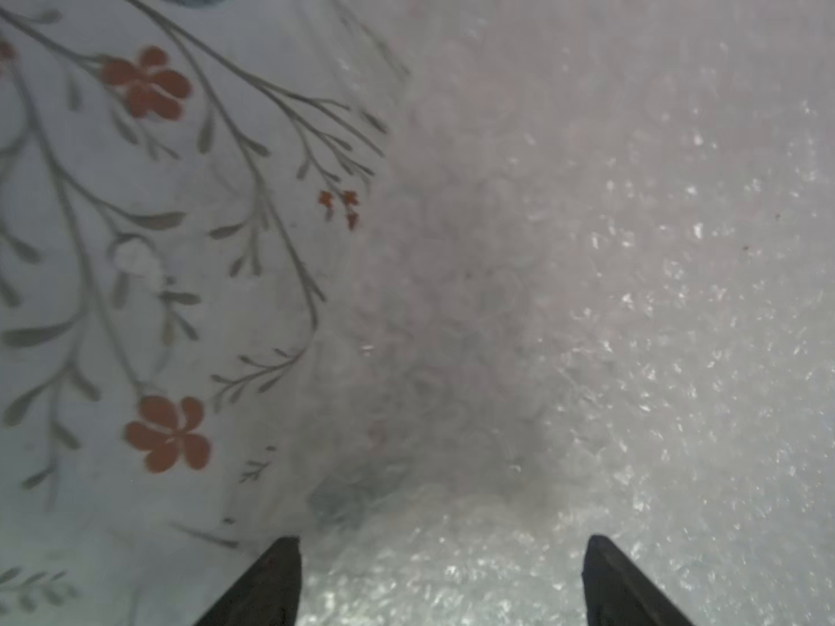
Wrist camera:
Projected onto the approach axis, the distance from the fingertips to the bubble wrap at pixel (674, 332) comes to 5.7 centimetres.
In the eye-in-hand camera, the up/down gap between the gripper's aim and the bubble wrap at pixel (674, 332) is 3.0 centimetres up.
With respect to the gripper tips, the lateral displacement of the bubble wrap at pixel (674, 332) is 7.6 centimetres to the right.
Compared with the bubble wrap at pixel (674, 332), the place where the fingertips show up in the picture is lower.
